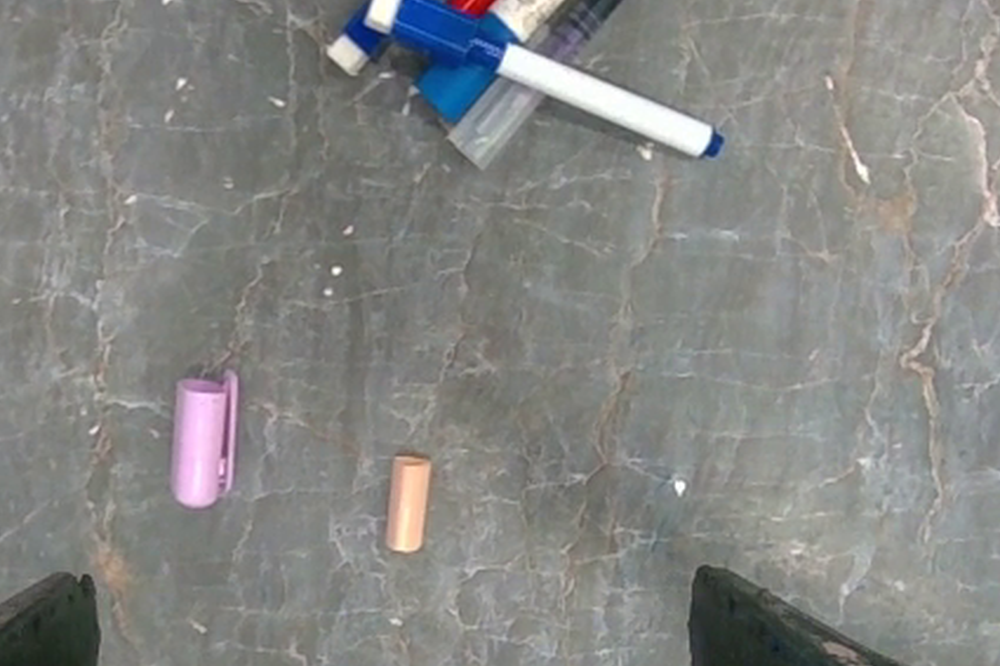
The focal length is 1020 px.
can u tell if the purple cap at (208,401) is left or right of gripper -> Left
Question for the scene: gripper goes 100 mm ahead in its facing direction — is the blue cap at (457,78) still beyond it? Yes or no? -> Yes
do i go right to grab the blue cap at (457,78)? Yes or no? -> Yes
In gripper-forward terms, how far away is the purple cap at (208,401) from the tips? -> About 14.3 cm
